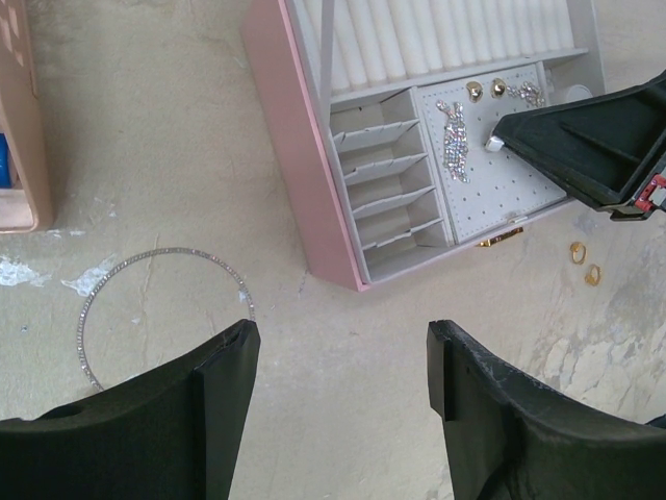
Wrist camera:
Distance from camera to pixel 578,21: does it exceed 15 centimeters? Yep.
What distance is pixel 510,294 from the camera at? 39.6 centimeters.
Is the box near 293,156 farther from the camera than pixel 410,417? Nope.
